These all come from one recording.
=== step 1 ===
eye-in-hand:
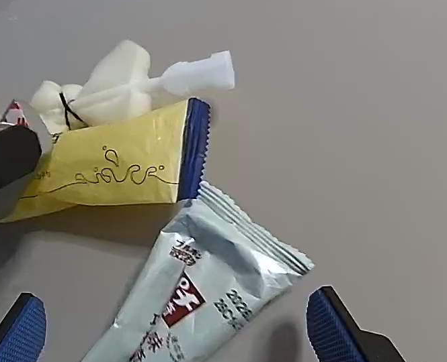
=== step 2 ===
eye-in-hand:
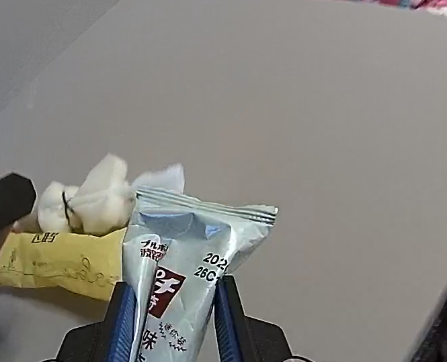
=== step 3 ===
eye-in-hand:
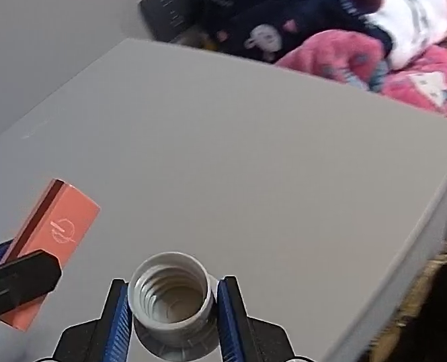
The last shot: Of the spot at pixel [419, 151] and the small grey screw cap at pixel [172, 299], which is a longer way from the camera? The spot at pixel [419, 151].
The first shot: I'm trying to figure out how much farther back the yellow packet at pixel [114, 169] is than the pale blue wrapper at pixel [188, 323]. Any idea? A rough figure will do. Around 23 mm.
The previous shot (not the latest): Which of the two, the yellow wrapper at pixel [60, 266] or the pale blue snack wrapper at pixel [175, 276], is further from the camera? The yellow wrapper.
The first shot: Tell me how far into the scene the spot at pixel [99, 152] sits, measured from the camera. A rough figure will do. Around 155 mm.
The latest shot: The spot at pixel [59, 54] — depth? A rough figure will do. Around 527 mm.
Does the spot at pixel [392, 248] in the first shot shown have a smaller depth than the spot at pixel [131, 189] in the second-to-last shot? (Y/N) Y.
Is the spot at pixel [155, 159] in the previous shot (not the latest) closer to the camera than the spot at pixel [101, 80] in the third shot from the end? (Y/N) N.
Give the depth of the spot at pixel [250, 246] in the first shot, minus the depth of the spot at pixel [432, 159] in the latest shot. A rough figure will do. -136 mm.
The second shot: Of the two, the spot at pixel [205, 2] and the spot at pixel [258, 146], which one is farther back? The spot at pixel [205, 2].
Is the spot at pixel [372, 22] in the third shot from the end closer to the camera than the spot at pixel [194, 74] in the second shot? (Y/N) Y.
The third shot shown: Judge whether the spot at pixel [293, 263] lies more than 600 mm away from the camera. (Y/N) N.
